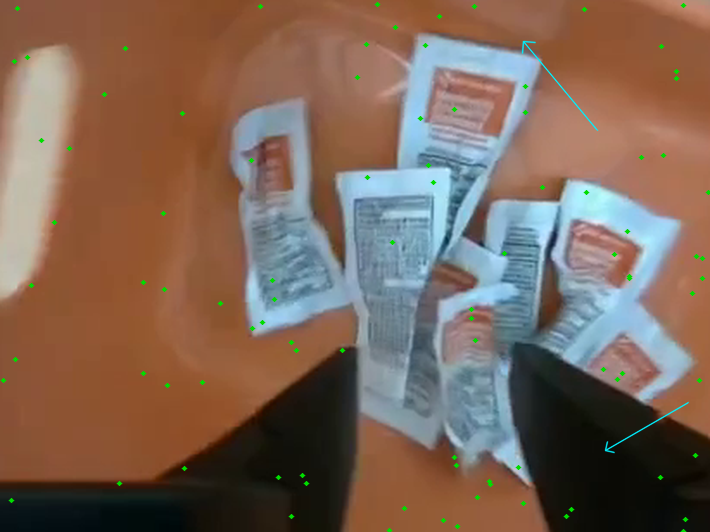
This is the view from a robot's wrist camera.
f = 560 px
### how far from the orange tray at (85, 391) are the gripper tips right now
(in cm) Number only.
8.6

